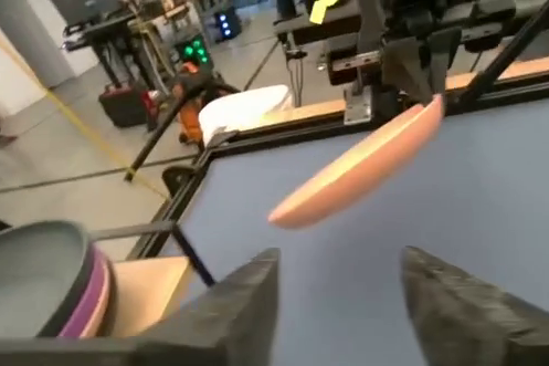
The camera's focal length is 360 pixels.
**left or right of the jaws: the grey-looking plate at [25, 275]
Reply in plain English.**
With the gripper as reference, the grey-looking plate at [25, 275] sits to the left.

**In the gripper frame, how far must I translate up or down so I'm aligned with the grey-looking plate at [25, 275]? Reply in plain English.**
In the wrist view, the vertical jog that puts the tool tip in line with the grey-looking plate at [25, 275] is 78 mm down.

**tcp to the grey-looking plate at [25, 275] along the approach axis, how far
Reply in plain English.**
In the pointing direction, the distance still to close between the jaws and the grey-looking plate at [25, 275] is 119 mm.

